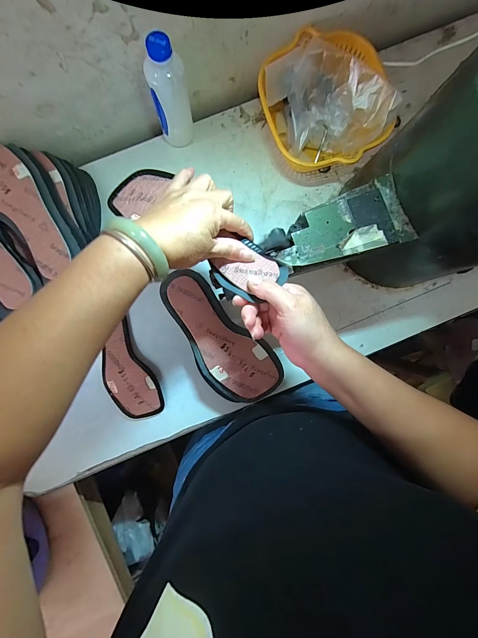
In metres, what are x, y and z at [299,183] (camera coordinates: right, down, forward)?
(0.113, -0.253, 0.550)

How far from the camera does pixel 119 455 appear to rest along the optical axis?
530 mm

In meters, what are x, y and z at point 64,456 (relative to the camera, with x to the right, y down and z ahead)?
(-0.310, 0.243, 0.523)

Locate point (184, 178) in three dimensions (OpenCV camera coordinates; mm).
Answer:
(-63, -161, 337)

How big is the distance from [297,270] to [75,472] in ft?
1.696

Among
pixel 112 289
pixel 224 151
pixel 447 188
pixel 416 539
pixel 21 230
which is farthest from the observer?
pixel 224 151

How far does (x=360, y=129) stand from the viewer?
0.502 meters

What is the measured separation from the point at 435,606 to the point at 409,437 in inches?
5.20

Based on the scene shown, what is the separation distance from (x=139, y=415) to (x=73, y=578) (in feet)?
1.193

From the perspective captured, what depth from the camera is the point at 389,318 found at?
54.4 centimetres

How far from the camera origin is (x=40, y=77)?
39.1 centimetres

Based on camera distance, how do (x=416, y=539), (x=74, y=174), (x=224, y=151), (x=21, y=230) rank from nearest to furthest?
(x=416, y=539), (x=21, y=230), (x=74, y=174), (x=224, y=151)

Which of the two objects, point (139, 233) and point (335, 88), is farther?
point (335, 88)

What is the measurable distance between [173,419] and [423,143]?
537 mm

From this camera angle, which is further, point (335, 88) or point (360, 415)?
point (335, 88)

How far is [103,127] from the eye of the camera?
19.87 inches

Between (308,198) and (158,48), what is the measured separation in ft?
1.029

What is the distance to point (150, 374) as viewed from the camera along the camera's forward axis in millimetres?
517

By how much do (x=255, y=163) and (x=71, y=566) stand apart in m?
0.852

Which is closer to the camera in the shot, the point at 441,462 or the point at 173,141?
the point at 441,462

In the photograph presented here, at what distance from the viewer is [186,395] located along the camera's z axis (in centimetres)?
53.6

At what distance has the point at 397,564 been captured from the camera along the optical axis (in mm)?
272

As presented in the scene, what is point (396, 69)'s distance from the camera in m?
0.564
